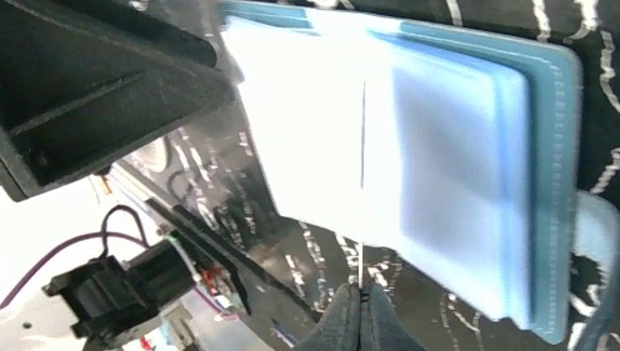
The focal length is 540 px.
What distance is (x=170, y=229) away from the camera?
0.61m

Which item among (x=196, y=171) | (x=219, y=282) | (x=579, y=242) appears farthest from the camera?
(x=219, y=282)

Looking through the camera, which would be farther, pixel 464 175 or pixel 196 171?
pixel 196 171

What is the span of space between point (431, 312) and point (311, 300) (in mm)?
143

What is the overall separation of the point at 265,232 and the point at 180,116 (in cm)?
17.2

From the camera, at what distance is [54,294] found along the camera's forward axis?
50.4cm

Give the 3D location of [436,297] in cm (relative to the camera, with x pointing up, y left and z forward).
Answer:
(-5.5, -5.7, 23.5)

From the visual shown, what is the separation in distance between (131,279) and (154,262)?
2.8 centimetres

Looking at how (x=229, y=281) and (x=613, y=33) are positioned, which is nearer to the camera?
(x=613, y=33)

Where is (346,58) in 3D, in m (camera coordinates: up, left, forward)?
(0.039, -0.013, 0.184)

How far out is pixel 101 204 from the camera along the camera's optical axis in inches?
34.54

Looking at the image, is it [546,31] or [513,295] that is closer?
[546,31]

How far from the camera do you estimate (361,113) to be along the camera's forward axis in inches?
7.60

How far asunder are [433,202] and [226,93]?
3.71 inches

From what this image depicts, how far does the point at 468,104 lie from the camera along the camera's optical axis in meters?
0.14

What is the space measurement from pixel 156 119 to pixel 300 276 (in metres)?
0.19

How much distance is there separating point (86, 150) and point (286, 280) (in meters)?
0.22

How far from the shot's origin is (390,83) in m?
0.17

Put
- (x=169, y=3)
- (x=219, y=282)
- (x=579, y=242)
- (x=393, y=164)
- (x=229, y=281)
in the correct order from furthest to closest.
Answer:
(x=219, y=282) → (x=229, y=281) → (x=169, y=3) → (x=393, y=164) → (x=579, y=242)

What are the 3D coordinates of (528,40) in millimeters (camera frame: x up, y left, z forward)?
(33, -54, 131)

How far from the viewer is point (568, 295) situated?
16.5 centimetres

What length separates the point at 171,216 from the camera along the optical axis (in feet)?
1.98

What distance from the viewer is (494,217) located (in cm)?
15.9
